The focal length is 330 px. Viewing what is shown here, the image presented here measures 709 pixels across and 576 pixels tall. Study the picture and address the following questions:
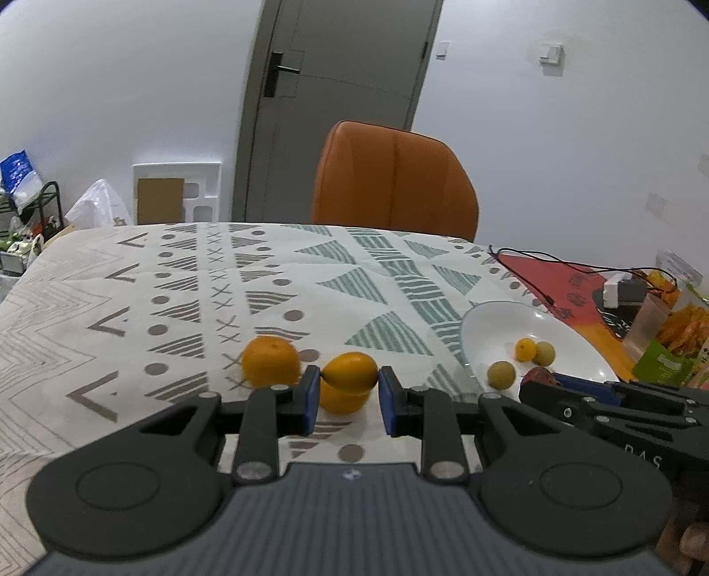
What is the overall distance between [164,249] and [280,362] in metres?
0.233

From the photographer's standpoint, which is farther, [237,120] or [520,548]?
[237,120]

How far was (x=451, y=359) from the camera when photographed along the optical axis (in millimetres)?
282

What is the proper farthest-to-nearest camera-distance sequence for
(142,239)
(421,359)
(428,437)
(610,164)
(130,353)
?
(610,164)
(142,239)
(421,359)
(130,353)
(428,437)

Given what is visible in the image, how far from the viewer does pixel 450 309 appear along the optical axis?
0.352 metres

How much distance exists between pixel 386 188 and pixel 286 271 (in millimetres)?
472

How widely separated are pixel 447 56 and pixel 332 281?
1453 millimetres

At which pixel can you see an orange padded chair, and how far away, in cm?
[395,182], 74.6 cm

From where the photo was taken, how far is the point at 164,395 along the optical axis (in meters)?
0.188

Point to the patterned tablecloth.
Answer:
(133, 288)

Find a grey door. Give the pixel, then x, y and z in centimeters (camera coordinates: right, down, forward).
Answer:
(337, 89), at (-6.3, -96.7, 132.2)

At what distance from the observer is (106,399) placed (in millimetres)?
170

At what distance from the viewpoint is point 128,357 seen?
8.02 inches

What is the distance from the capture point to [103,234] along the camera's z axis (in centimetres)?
34.0

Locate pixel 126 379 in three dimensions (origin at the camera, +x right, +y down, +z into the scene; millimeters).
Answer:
(-156, 56, 188)

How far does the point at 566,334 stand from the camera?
312 millimetres

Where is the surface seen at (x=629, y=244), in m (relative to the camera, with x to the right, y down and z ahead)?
(0.678, -0.131, 0.592)

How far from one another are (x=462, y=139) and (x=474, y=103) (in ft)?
0.544

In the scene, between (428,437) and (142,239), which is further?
(142,239)

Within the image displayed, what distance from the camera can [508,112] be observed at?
936 millimetres
